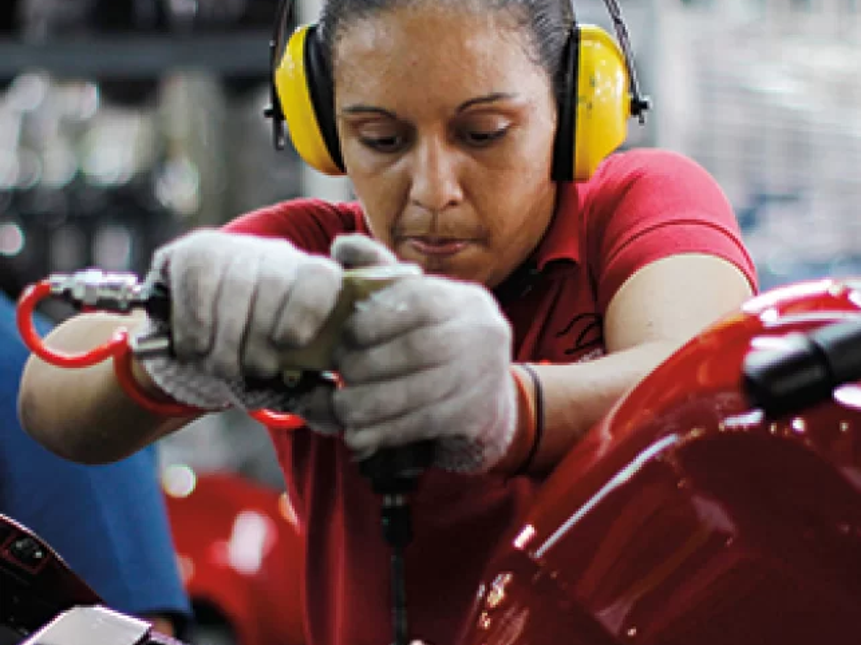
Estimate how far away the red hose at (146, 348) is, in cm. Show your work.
Opposite edges: (21, 294), (302, 426)
Physical size ≈ 16.6 cm
Size in pixels = sqrt((302 - 21)^2 + (426 - 294)^2) = 310 px
Focal length ≈ 2860 px
Depth = focal length * physical size / size in pixels = 2860 * 16.6 / 310 = 153.1 cm
